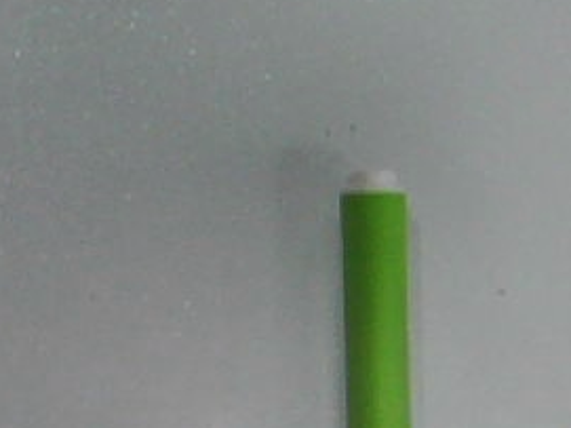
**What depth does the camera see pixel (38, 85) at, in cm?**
25.7 cm

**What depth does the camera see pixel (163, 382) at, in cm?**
25.4 cm

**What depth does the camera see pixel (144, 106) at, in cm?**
25.7 cm

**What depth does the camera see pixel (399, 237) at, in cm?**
24.3 cm

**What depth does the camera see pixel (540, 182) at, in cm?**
25.7 cm

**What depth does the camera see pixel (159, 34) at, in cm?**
25.8 cm

